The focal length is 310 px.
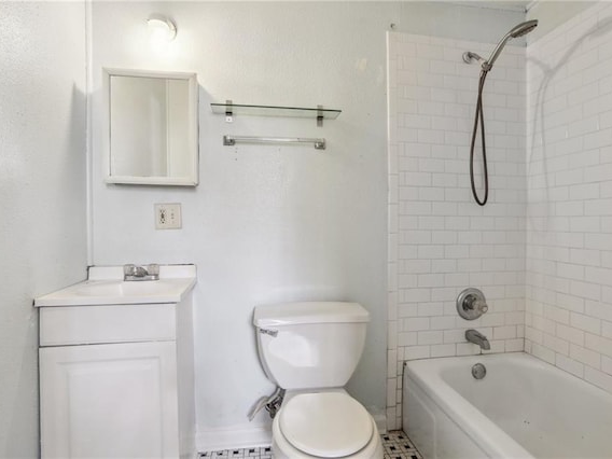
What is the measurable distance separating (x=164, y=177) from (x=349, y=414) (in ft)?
4.04

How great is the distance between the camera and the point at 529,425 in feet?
4.83

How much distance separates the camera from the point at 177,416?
108cm

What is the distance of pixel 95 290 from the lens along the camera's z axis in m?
1.22

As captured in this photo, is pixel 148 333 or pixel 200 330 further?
pixel 200 330

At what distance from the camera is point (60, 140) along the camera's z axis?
1.21 m

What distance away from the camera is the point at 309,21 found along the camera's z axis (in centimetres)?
151

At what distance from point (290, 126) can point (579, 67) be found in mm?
1347

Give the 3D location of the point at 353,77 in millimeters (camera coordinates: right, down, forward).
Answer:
(241, -767, 1538)

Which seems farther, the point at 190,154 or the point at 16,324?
the point at 190,154

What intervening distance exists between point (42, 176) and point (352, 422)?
55.0 inches

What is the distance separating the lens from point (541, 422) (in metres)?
1.45

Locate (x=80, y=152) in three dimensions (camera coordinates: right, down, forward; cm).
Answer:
(-100, -34, 136)

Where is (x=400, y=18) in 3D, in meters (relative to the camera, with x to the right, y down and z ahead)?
(0.48, -1.08, 1.57)

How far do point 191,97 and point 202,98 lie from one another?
8cm

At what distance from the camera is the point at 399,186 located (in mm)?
1563

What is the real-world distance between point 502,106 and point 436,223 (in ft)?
2.41

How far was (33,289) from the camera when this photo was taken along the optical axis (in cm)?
104

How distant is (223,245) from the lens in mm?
1471

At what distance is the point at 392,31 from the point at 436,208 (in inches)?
36.6

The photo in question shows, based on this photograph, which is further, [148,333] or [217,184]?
[217,184]
